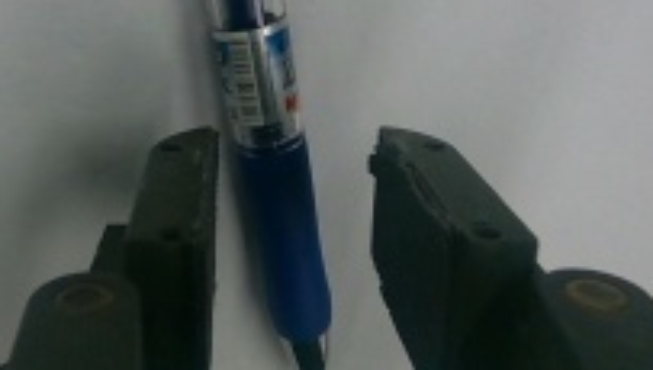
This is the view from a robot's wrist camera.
Straight-line distance, the pen @ (255, 65) to the spot at pixel (233, 284): 4.3 centimetres.
The spot at pixel (265, 162) is at a depth of 11.6 centimetres.
Between the spot at pixel (529, 191) and the pen @ (255, 65), the one that comes first in depth is the pen @ (255, 65).
